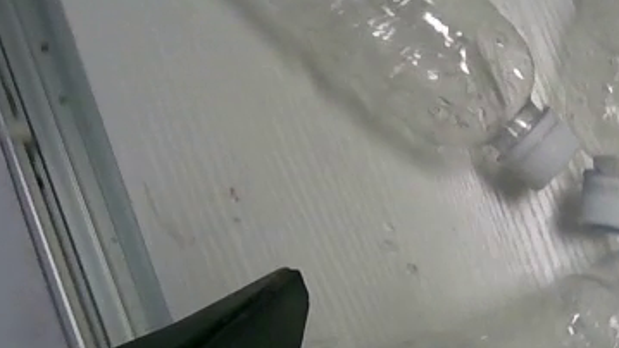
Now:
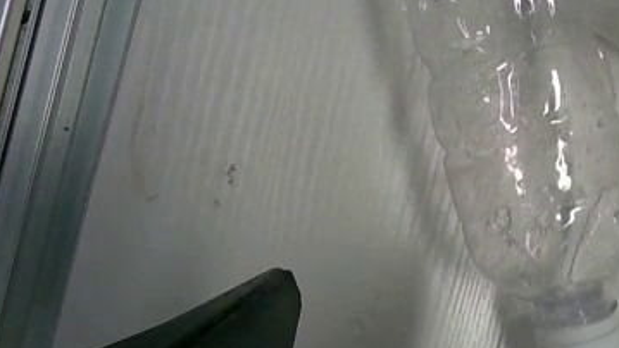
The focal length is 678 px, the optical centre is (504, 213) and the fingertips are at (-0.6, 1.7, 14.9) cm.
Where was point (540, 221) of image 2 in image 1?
[471, 91]
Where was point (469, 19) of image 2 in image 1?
out of view
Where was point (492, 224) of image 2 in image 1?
[437, 114]
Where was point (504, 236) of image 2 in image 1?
[454, 119]
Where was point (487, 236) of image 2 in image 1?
[439, 125]
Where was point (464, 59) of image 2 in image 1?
[343, 17]
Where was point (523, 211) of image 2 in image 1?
[453, 91]
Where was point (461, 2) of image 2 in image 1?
out of view
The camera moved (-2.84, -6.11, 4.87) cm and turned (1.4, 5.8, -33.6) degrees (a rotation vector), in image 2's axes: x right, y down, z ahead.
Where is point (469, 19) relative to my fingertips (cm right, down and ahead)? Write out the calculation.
In image 1: out of view, so can't triangulate
Depth by eye ≈ 24.5 cm
Right of the camera = (x - centre x) × depth / focal length = (469 - 504) × 24.5 / 678 = -1.3 cm
Down from the camera = (y - centre y) × depth / focal length = (19 - 213) × 24.5 / 678 = -7.0 cm
From the fingertips = (right, down, depth) - fingertips = (-1.3, -7.0, 24.5) - (-0.6, 1.7, 14.9) = (-0.7, -8.7, 9.6) cm
Would the fingertips close on that exact spot? no
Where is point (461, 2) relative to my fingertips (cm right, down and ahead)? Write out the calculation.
In image 1: out of view, so can't triangulate
Depth by eye ≈ 24.6 cm
Right of the camera = (x - centre x) × depth / focal length = (461 - 504) × 24.6 / 678 = -1.6 cm
Down from the camera = (y - centre y) × depth / focal length = (2 - 213) × 24.6 / 678 = -7.7 cm
From the fingertips = (right, down, depth) - fingertips = (-1.6, -7.7, 24.6) - (-0.6, 1.7, 14.9) = (-1.0, -9.4, 9.7) cm
Would the fingertips close on that exact spot? no
